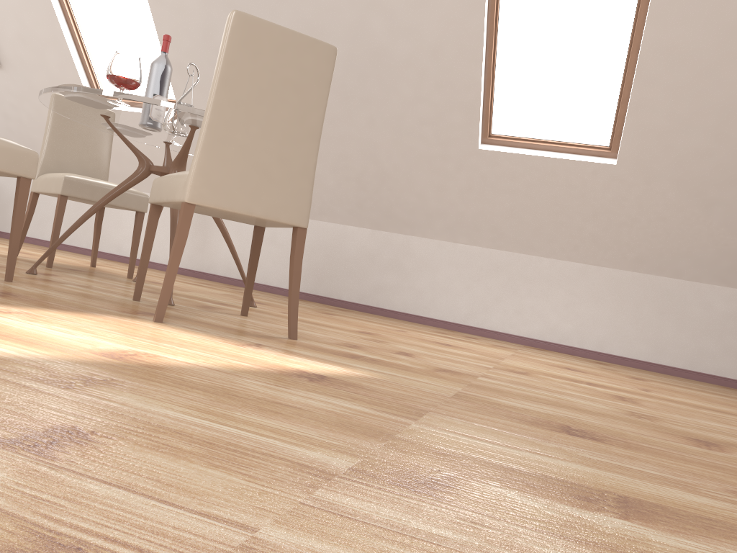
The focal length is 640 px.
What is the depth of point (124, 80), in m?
2.475
